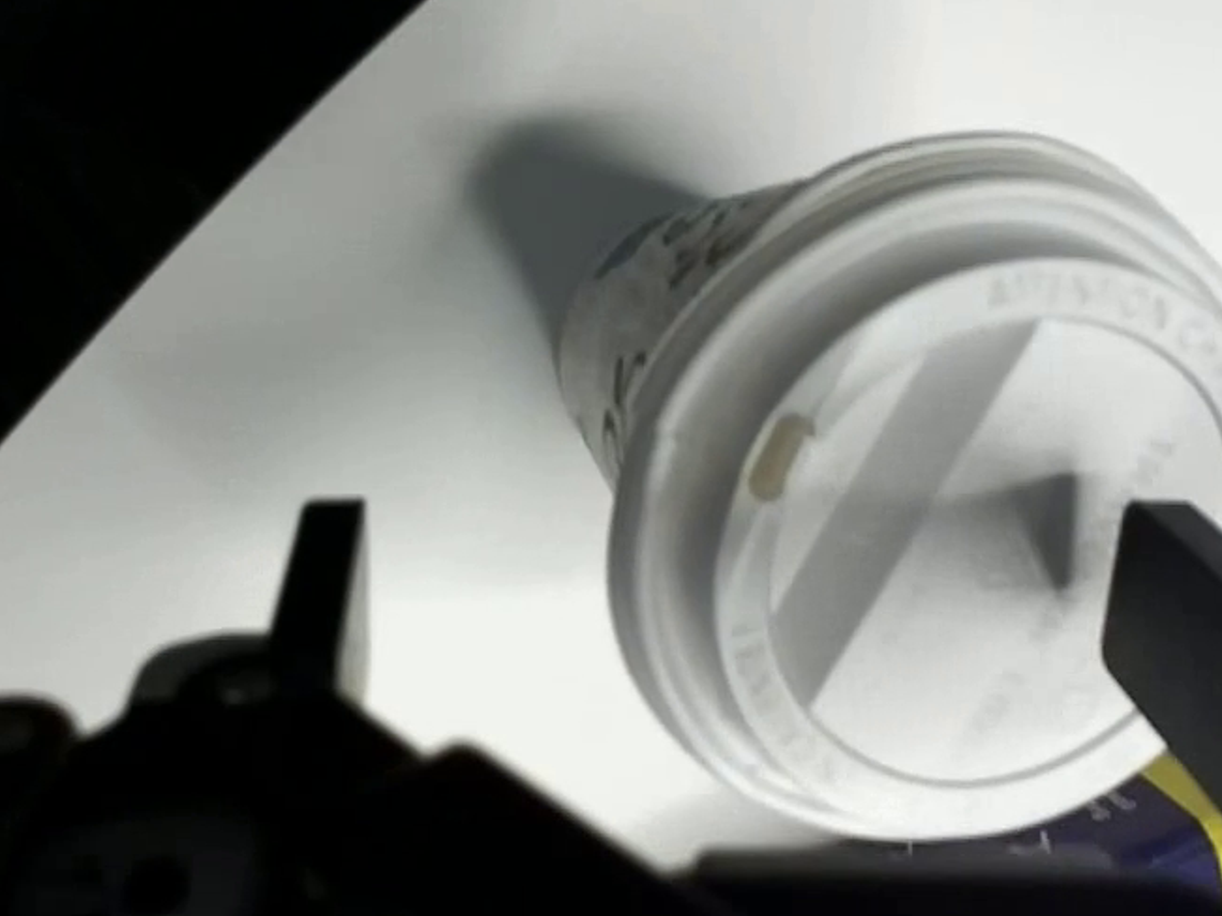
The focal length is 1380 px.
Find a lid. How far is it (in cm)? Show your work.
Location: (907, 447)
Endpoints: (782, 808), (1105, 225)
Apparent span = √((1105 − 782)² + (808 − 225)²) = 666 px
True span ≈ 7.9 cm
Depth = focal length × true span / apparent span = 1380 × 7.9 / 666 = 16.4 cm
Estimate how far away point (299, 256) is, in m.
0.265
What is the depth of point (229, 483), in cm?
27.2
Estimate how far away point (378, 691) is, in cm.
28.6
